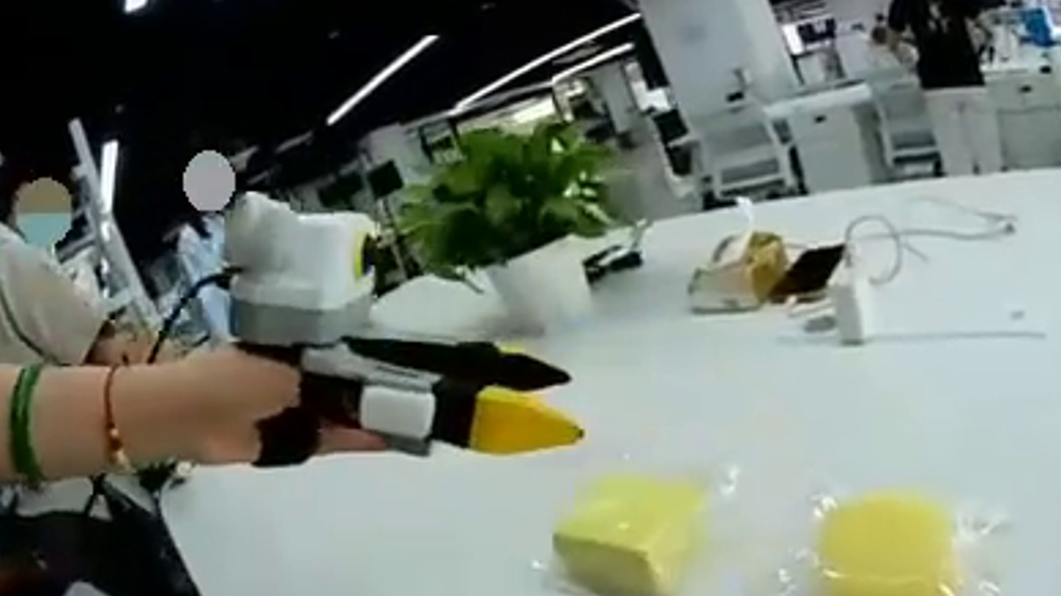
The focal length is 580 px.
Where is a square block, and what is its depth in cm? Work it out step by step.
Position in the image: (630, 534)
Opposite edges: (553, 541), (704, 541)
Span in the image = 704 - 553 = 151 px
Real span ≈ 10.0 cm
Depth = focal length * real span / span in the image = 580 * 10.0 / 151 = 38.4 cm
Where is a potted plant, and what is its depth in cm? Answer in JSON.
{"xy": [512, 195], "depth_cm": 77.7}
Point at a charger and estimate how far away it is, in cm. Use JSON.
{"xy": [860, 310], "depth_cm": 49.4}
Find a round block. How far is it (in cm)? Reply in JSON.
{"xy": [890, 556], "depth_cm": 24.8}
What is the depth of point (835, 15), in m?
4.392
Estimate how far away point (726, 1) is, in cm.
423.4
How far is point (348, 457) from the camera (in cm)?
76.7
